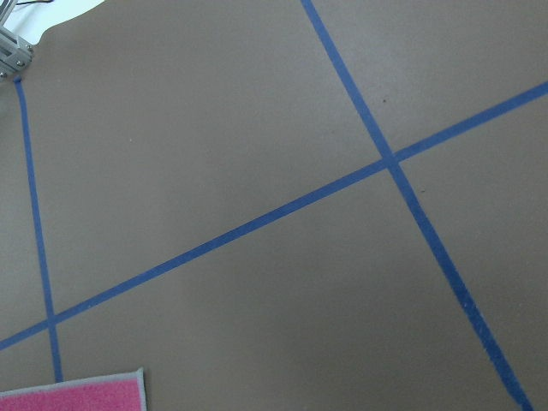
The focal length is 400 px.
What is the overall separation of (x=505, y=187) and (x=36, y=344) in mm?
489

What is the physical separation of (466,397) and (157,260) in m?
0.298

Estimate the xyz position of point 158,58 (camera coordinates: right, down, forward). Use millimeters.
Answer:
(-141, -178, 482)

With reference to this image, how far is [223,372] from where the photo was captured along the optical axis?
352 millimetres

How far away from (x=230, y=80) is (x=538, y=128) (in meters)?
0.296

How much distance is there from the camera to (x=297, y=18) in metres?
0.426

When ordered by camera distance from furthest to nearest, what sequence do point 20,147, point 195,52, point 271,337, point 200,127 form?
point 20,147
point 195,52
point 200,127
point 271,337

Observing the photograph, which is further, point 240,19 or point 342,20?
point 240,19

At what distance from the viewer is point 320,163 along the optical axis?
372 mm

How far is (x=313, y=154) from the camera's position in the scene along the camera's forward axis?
1.238ft

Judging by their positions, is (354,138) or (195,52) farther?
(195,52)

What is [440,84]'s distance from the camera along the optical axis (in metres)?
0.353

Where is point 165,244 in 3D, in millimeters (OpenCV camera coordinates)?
(-112, 42, 408)

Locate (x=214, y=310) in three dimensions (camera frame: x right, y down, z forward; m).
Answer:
(-0.056, 0.100, 0.370)

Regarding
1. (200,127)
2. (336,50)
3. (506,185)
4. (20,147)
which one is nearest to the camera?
(506,185)

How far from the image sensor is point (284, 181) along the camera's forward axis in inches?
14.99

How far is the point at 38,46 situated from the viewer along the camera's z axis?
0.570m

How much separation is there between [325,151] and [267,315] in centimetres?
16.1

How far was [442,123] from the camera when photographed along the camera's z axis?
1.125 feet

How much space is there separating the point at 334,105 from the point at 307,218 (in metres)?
0.114

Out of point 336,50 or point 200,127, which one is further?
point 200,127

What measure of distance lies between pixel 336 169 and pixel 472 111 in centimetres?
12.4

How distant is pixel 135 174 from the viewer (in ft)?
1.467
